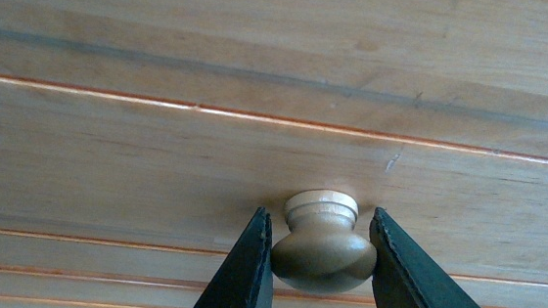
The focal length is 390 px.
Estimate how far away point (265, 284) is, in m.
0.079
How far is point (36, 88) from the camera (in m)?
0.067
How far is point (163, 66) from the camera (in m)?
0.063
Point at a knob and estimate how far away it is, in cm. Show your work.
Location: (324, 258)
Opposite edges: (323, 190), (323, 292)
Size in pixels = 292 - 190 = 102 px
Physical size ≈ 2.3 cm
Distance from the camera = focal length * physical size / size in pixels = 390 * 2.3 / 102 = 8.8 cm
